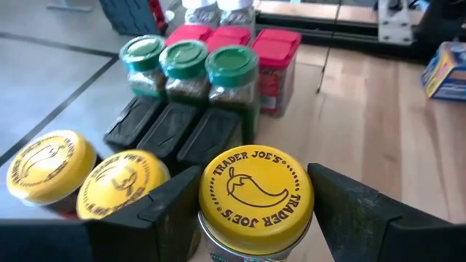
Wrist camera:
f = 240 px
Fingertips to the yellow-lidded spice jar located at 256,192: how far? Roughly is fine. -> The straight-line distance between the gripper tips and the yellow-lidded spice jar located at 256,192 is 2 centimeters.
